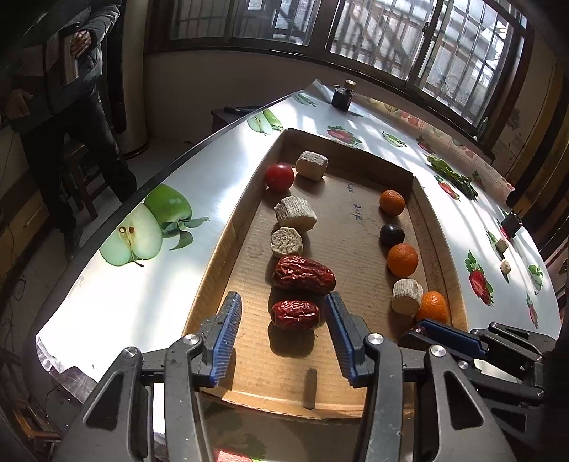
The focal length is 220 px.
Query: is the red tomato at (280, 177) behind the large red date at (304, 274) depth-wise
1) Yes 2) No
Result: 1
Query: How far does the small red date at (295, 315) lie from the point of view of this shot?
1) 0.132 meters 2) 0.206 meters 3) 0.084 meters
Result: 1
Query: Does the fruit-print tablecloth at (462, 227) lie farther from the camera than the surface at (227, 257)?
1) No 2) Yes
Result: 2
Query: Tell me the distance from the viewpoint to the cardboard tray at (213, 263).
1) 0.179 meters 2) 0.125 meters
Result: 2
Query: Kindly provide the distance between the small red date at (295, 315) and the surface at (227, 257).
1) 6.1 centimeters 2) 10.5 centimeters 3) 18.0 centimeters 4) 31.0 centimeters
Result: 1
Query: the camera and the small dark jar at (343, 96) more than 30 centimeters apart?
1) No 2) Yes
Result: 2
